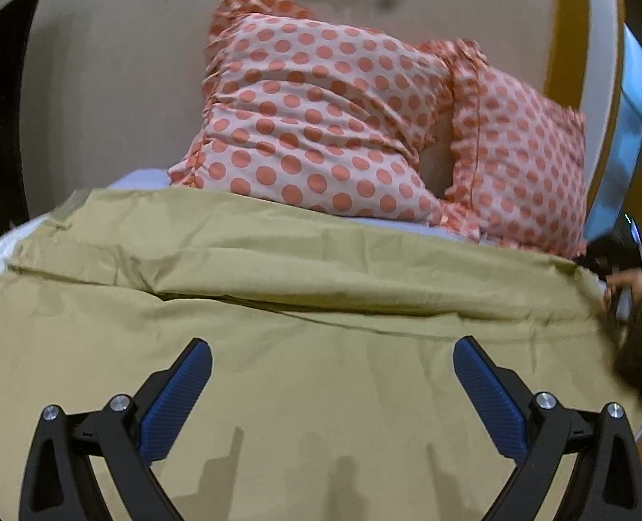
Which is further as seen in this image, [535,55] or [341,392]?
[535,55]

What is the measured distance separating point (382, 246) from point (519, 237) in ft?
1.080

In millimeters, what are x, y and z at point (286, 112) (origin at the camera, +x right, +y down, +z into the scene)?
(-56, -231, 411)

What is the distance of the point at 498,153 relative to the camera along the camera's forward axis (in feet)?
1.504

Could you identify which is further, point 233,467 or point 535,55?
point 535,55

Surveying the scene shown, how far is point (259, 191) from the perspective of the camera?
0.384m

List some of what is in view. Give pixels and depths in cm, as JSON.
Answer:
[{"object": "tan pants", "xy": [288, 330], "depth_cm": 20.8}]

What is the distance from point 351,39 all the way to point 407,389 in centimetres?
53.4

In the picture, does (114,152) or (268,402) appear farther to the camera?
(114,152)

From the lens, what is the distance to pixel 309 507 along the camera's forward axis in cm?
10.3

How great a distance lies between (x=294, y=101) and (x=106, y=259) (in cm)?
35.9

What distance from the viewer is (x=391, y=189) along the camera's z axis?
0.431 m

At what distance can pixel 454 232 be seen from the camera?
0.465m

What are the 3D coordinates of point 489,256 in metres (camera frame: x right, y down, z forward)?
(0.248, -0.006, 0.380)

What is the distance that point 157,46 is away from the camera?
0.419m

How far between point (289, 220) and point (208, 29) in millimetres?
473

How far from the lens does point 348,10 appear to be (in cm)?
42.5

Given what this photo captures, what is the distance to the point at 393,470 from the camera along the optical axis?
126mm
